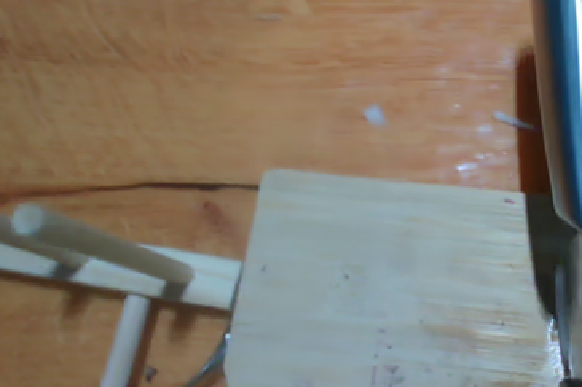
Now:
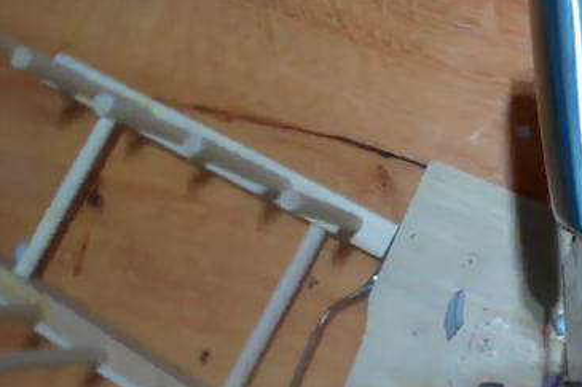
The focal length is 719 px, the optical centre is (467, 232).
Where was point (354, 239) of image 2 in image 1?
[187, 295]
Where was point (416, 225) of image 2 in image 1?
[265, 253]
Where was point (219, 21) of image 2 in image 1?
out of view
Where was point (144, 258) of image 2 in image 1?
out of view
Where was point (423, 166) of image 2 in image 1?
[262, 188]
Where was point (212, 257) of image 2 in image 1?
[10, 381]
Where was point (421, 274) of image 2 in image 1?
[287, 312]
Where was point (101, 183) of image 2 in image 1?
out of view
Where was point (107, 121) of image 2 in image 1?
out of view
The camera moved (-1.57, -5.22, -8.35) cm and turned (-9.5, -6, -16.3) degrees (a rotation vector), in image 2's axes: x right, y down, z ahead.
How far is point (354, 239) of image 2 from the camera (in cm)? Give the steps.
Same point in image 1: (187, 295)
Lens distortion: small
With the camera's turn undone = (187, 295) rotated by (9.5, 6, 16.3) degrees = (278, 108)
Parallax in y = 108 - 239 = -131 px
Pixels from centre = 108 - 232 = -124 px
Depth = (focal length × move down - pixels from centre × move ahead) / parallax = (719 × (-5.22) - (-124) × (-8.35)) / (-131) = (-3753.18 - 1035.4) / (-131) = -4788.58 / (-131) = 36.6 cm
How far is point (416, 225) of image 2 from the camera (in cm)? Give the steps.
Same point in image 1: (265, 253)
Lens distortion: small
With the camera's turn undone = (265, 253) rotated by (9.5, 6, 16.3) degrees = (360, 89)
Parallax in y = 89 - 225 = -136 px
Pixels from centre = 89 - 232 = -143 px
Depth = (focal length × move down - pixels from centre × move ahead) / parallax = (719 × (-5.22) - (-143) × (-8.35)) / (-136) = (-3753.18 - 1194.05) / (-136) = -4947.23 / (-136) = 36.4 cm
